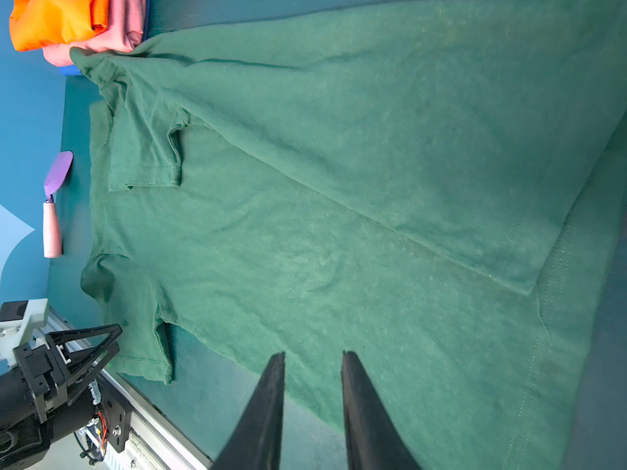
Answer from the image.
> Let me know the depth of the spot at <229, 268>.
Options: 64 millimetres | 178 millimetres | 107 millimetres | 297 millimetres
297 millimetres
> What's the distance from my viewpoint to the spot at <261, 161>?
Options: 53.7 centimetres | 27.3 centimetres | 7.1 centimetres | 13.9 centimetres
27.3 centimetres
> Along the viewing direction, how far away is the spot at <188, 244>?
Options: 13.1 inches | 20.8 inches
13.1 inches
